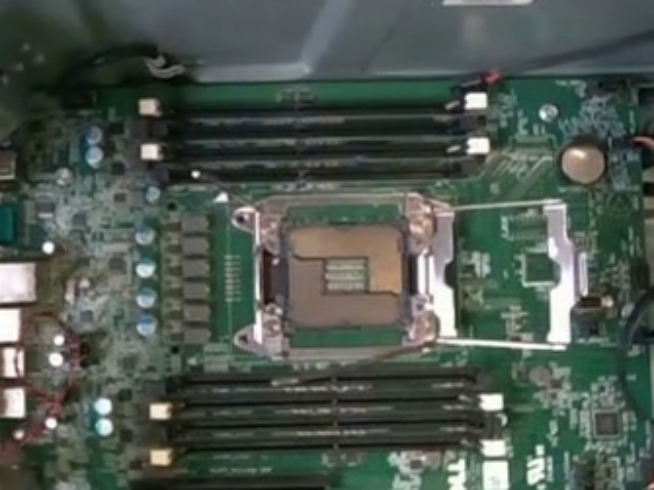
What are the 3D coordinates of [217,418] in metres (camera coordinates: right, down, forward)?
(-0.050, 0.080, 0.351)

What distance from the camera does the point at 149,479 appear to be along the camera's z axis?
34.5 cm

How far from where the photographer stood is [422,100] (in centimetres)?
37.0

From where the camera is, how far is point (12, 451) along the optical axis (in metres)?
0.33

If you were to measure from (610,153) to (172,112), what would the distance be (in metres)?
0.21

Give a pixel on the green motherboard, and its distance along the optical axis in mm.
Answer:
(565, 424), 377 mm

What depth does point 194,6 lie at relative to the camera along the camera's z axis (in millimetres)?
244

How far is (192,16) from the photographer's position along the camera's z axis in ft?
0.85

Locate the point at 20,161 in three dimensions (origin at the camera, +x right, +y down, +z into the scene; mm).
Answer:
(-139, -38, 333)

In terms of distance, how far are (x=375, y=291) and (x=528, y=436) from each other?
9.8cm

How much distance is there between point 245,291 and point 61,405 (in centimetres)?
9.9

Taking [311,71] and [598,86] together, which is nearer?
[311,71]

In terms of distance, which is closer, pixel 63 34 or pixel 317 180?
pixel 63 34

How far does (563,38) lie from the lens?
31.6 centimetres

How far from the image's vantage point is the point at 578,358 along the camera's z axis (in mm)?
379

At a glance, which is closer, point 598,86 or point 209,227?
point 209,227

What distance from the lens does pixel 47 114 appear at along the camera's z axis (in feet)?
1.14

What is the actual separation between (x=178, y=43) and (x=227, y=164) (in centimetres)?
7.4
